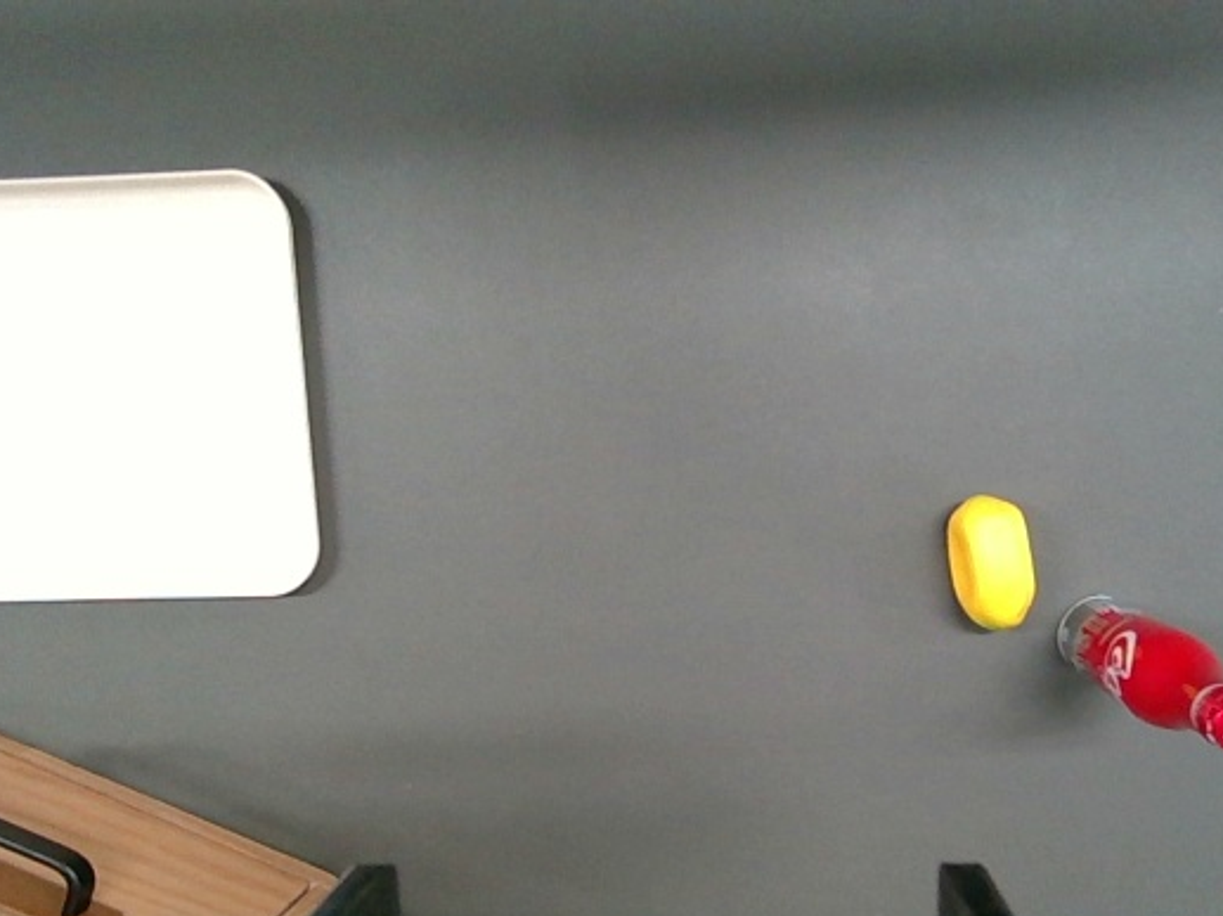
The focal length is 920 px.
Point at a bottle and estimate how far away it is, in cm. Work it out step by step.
Location: (1143, 661)
Edges: (1145, 720), (1187, 635)
Span in the image = sqrt((1187 - 1145)^2 + (720 - 635)^2) = 95 px
Actual span ≈ 4.9 cm
Distance = focal length * actual span / span in the image = 920 * 4.9 / 95 = 47.5 cm
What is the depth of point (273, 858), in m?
0.61
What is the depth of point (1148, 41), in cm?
54.0
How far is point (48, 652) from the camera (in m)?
0.61
